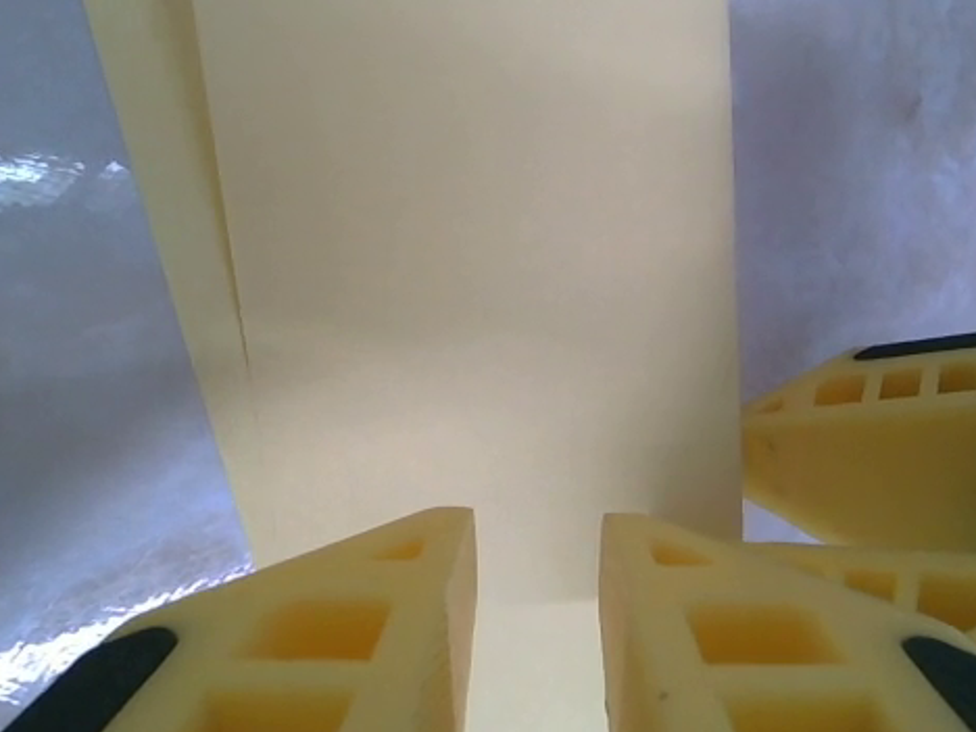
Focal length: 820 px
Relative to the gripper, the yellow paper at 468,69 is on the left.
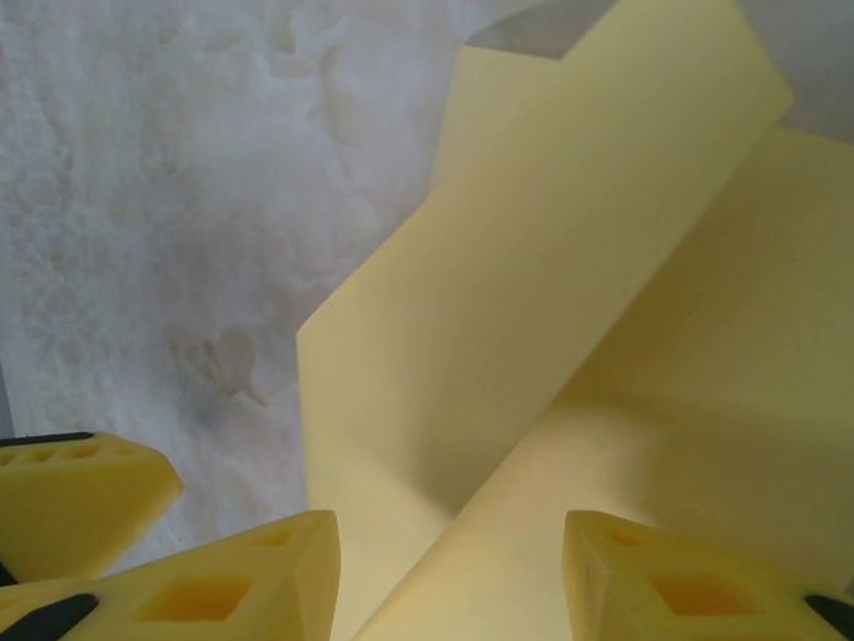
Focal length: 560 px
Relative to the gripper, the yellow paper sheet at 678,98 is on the right.
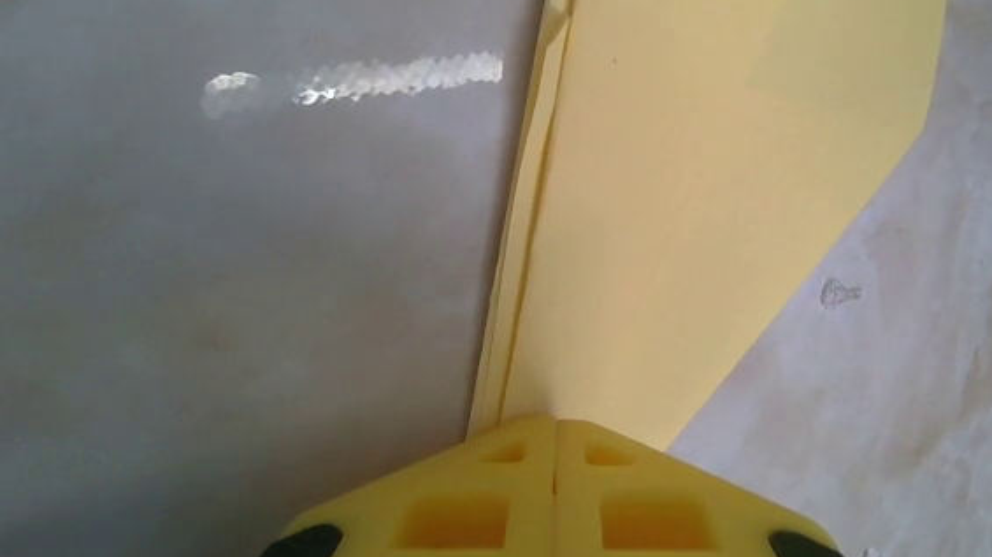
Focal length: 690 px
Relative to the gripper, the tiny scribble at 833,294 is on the right.
